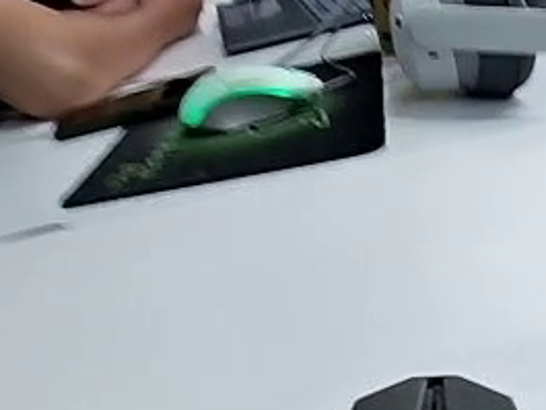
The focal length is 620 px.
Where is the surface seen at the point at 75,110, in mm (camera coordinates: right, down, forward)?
(-197, -90, 764)

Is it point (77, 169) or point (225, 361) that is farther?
point (77, 169)

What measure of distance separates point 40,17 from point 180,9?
0.807 ft

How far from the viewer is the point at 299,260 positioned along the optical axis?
0.34 metres

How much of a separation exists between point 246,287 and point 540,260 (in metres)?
0.15

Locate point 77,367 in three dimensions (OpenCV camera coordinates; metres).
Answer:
(-0.088, 0.075, 0.305)

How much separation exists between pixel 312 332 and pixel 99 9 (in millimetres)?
753

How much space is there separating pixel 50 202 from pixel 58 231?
0.260 ft

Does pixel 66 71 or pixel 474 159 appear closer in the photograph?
pixel 474 159

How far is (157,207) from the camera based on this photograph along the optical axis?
1.531 ft

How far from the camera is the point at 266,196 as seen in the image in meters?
0.43

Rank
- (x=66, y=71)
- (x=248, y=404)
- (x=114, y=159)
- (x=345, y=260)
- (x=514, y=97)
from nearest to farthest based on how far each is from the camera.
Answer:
(x=248, y=404), (x=345, y=260), (x=514, y=97), (x=114, y=159), (x=66, y=71)

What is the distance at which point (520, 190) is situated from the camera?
0.34m

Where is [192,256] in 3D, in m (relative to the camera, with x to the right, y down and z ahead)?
(-0.045, 0.030, 0.381)

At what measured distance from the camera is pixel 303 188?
43.3cm

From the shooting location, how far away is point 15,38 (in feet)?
2.51

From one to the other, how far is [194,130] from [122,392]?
1.177 ft

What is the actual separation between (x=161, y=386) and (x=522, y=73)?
0.35m

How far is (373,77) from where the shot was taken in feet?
2.04

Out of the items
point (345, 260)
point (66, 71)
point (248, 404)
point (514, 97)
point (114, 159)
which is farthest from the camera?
point (66, 71)

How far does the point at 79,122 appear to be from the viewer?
27.67 inches

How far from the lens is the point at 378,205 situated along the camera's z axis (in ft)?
1.24

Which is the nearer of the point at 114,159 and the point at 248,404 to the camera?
the point at 248,404
